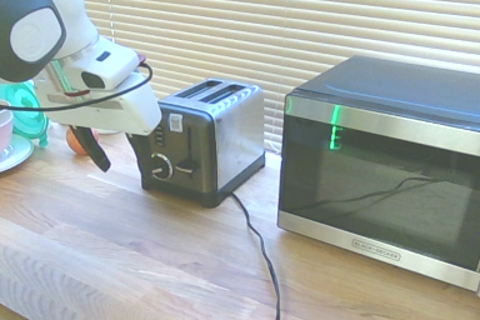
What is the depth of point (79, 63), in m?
0.600
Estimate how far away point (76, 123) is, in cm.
70.9
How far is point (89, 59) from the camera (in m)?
0.604
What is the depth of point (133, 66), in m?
0.612
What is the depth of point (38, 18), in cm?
51.6
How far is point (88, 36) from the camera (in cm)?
59.9
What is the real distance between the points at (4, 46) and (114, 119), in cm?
18.7
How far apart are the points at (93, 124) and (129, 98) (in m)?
0.109
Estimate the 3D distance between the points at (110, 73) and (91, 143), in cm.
18.0
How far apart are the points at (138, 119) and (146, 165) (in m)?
0.101
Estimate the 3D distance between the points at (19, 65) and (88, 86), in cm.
10.9
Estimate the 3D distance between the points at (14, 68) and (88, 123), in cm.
18.8
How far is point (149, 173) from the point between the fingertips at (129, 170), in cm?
4.9
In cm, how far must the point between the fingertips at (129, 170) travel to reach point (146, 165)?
5.7
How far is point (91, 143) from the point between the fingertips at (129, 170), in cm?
7.0
